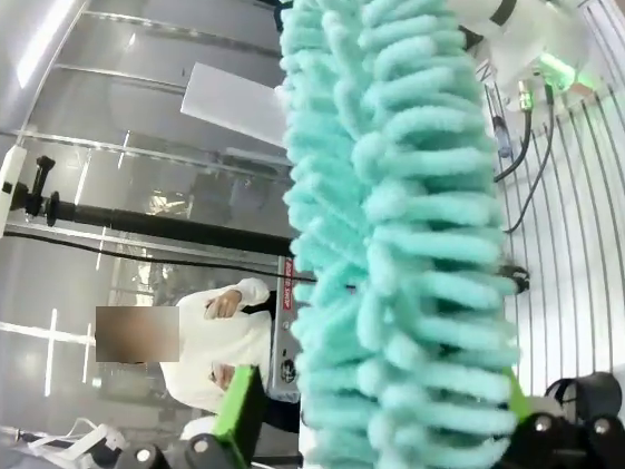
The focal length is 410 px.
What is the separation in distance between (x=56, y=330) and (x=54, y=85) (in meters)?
1.938

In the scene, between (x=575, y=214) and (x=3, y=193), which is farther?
(x=575, y=214)

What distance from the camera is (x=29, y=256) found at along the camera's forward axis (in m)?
2.490

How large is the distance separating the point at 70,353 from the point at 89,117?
181.1 cm

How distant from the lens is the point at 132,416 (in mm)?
2556

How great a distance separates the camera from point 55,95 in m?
2.700

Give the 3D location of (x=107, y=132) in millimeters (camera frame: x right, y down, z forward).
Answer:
(-1604, -818, 2854)

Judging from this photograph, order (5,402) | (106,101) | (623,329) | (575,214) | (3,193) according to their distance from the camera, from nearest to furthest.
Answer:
(3,193), (623,329), (575,214), (5,402), (106,101)

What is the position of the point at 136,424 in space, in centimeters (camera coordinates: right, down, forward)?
(-129.5, 137.6, 255.5)

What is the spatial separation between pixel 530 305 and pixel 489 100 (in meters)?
0.359

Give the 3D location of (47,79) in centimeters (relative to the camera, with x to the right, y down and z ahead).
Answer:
(-217.3, -129.8, 267.8)

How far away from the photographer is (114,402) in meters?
2.533

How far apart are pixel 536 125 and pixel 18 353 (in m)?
3.249

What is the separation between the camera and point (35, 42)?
2.533 meters

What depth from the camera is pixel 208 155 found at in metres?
3.121

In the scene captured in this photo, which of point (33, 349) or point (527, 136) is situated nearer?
point (527, 136)

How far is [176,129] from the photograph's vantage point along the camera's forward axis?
3.058 metres

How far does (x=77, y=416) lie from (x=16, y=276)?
111.7 centimetres

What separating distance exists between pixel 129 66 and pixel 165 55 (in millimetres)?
327

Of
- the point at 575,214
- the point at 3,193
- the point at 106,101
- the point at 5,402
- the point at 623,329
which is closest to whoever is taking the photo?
the point at 3,193

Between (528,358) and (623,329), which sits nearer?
(623,329)

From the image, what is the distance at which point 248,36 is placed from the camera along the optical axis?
135.01 inches

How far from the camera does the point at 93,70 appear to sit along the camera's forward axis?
283.6cm
